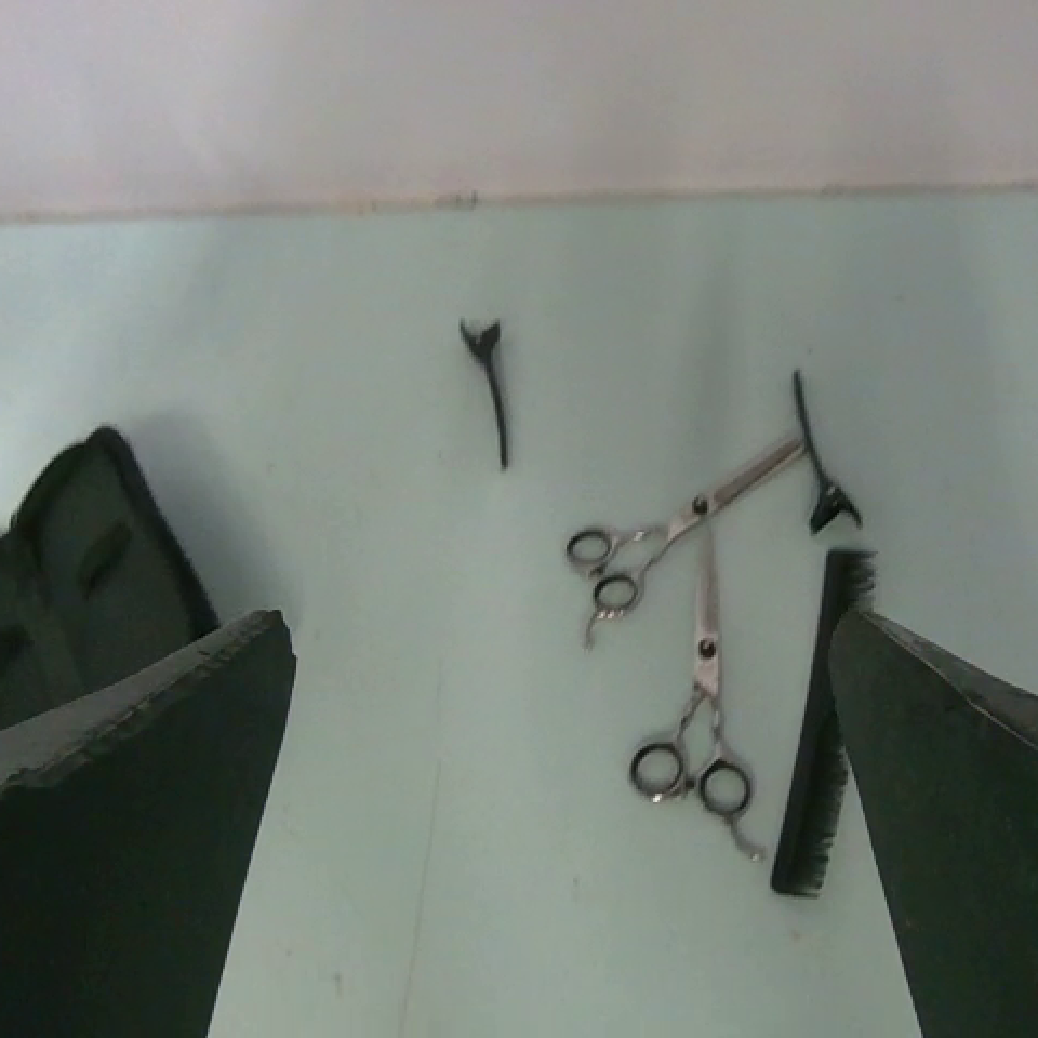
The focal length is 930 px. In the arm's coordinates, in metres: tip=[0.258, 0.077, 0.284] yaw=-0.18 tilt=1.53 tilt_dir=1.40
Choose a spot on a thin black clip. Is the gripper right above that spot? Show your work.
Thin black clip: at (489, 386)
Spot straight below the gripper: (665, 979)
Error right in the image ≈ -0.087 m
Error up in the image ≈ 0.334 m
Image right, in the arm's axes = (cos(yaw), sin(yaw)) = (cos(-0.18), sin(-0.18)) = (0.984, -0.179)
Image up, in the arm's axes = (-sin(yaw), cos(yaw)) = (0.179, 0.984)
Move = error right · image right + error up · image up = -0.087 · (0.984, -0.179) + 0.334 · (0.179, 0.984) = (-0.026, 0.344) m
Target = tip + move = (0.258, 0.077) + (-0.026, 0.344) = (0.232, 0.421) m
Distance to move = √((-0.026)² + 0.344²) = 0.345 m
Lined up (within 0.02 m)? 0.345 ≥ 0.02, so no
